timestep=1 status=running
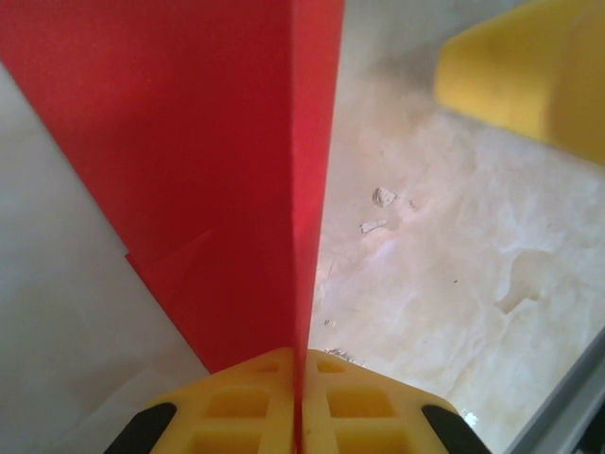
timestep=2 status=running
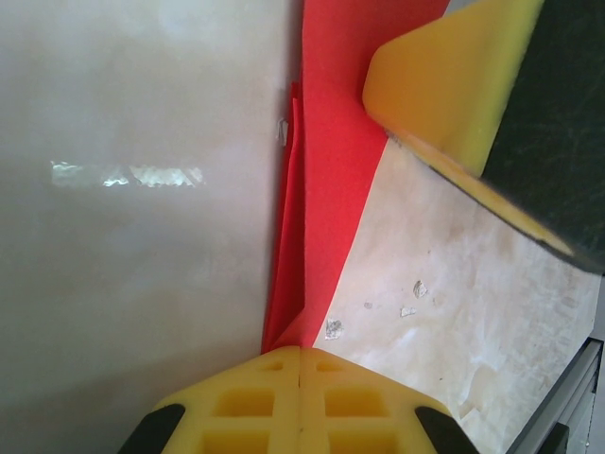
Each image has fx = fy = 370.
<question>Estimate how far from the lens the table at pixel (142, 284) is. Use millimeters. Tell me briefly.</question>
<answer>Roughly 67 mm from the viewpoint.</answer>
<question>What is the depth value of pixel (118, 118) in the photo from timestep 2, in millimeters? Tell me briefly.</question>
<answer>Approximately 61 mm.</answer>
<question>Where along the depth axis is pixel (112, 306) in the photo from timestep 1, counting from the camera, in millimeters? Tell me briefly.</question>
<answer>I'd estimate 84 mm.</answer>
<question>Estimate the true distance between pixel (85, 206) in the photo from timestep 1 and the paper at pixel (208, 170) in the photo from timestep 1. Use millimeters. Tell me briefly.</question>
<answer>Best guess: 28 mm.</answer>
